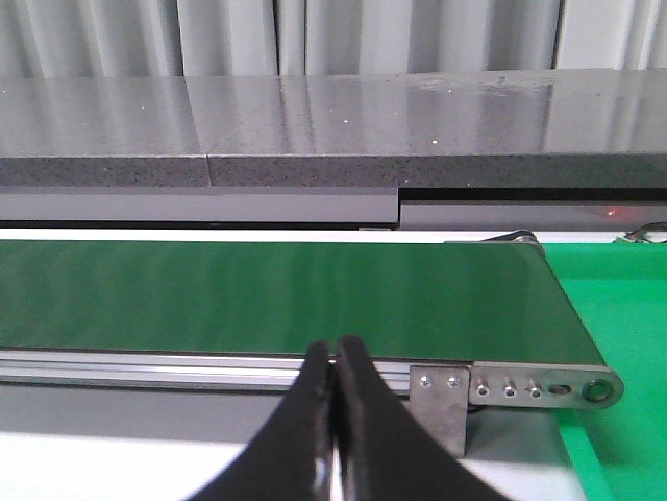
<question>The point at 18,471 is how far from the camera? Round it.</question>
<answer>About 32 centimetres.</answer>
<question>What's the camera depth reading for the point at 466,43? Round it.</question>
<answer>About 108 centimetres.</answer>
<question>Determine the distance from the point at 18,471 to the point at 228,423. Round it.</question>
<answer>About 13 centimetres.</answer>
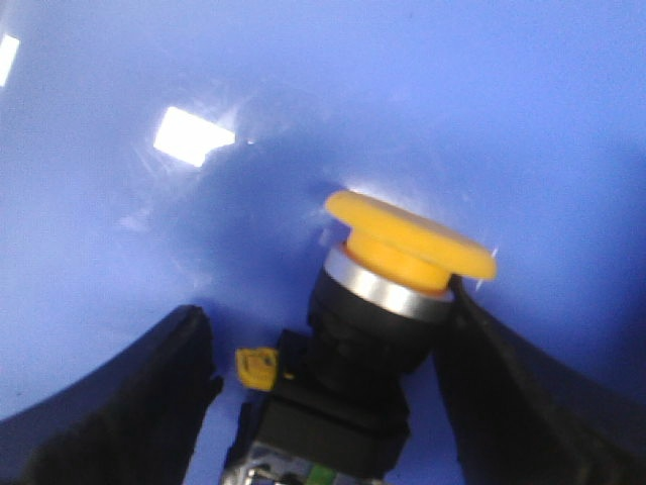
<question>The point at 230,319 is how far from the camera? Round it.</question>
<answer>About 12 centimetres.</answer>
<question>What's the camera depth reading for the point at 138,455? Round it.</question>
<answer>About 8 centimetres.</answer>
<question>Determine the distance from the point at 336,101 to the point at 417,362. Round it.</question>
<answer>About 6 centimetres.</answer>
